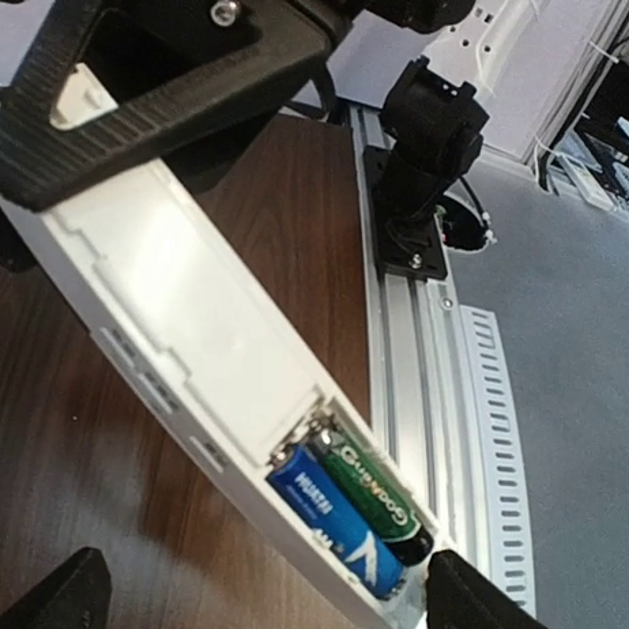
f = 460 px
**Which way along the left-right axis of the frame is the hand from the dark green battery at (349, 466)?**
Left

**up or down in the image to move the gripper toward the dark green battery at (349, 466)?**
Up

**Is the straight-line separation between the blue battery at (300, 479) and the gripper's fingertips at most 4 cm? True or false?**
True

